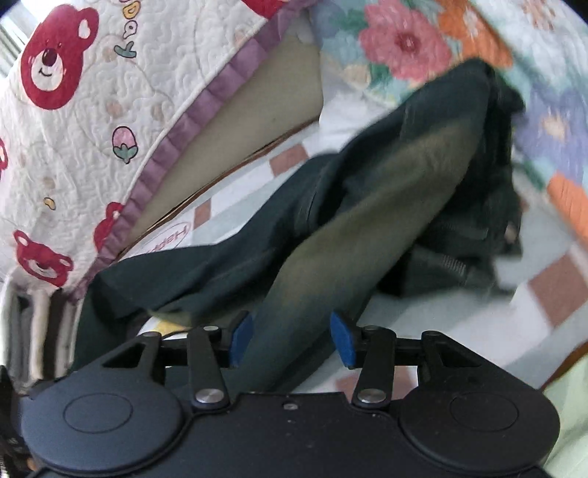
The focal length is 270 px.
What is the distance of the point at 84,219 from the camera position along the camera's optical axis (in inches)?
20.08

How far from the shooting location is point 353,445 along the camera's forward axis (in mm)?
43

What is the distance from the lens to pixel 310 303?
0.207 metres

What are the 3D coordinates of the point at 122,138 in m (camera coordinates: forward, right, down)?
(0.413, -0.320, -0.220)

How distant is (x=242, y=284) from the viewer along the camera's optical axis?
1.010ft

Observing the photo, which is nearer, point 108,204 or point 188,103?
point 188,103

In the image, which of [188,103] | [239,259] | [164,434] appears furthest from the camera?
[188,103]

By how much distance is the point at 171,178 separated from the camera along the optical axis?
49.9 cm

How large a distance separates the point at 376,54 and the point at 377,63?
0.052 ft

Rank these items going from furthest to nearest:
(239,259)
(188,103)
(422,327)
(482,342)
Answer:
1. (188,103)
2. (239,259)
3. (422,327)
4. (482,342)

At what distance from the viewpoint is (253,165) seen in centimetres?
51.6

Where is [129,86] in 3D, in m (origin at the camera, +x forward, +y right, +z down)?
(0.348, -0.281, -0.292)

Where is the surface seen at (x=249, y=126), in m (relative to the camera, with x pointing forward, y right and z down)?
(0.464, -0.078, -0.237)

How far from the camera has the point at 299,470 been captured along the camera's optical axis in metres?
0.037

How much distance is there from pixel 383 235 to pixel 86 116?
1.774 feet

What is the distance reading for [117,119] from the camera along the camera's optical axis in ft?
1.260

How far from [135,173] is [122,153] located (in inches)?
2.04

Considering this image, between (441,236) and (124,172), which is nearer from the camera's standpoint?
(441,236)

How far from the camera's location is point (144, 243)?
603 mm

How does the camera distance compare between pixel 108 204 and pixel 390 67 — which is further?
pixel 108 204

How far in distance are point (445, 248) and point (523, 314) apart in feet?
0.308

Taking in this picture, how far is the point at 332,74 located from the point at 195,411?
1.561ft

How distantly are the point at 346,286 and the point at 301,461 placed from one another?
0.558 feet
